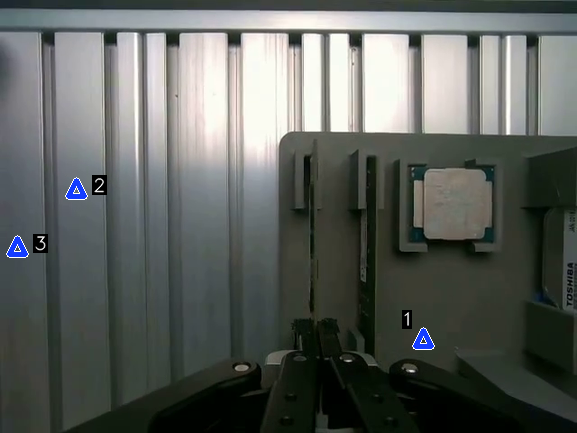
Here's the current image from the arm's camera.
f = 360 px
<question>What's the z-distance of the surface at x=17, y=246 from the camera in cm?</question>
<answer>23 cm.</answer>
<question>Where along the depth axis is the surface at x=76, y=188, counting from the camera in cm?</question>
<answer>23 cm.</answer>
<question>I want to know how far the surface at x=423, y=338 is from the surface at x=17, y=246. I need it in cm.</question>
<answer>27 cm.</answer>
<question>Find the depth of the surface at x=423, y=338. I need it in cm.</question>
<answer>23 cm.</answer>
